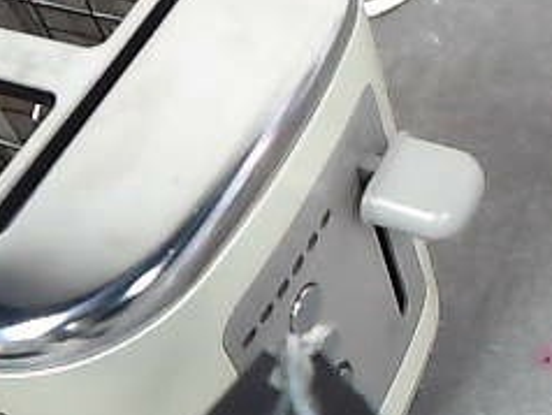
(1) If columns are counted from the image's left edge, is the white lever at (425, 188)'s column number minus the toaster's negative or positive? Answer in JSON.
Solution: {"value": "positive"}
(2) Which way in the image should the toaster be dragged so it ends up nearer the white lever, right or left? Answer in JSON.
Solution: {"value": "right"}
